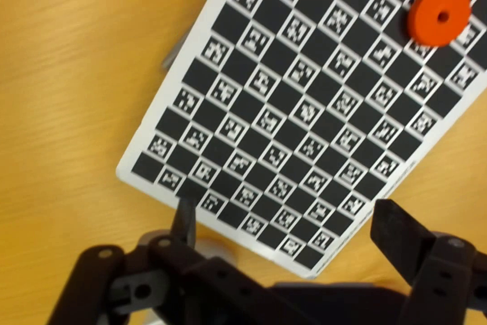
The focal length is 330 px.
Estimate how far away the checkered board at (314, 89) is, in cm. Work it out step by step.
True size ~ 20.0 cm
Edges: (194, 25), (427, 151)
Apparent size = sqrt((427 - 194)**2 + (151 - 25)**2) = 265 px
Depth = focal length * true size / apparent size = 330 * 20.0 / 265 = 24.9 cm
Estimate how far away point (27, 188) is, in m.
0.29
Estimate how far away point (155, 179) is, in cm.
26.4
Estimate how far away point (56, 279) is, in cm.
32.5
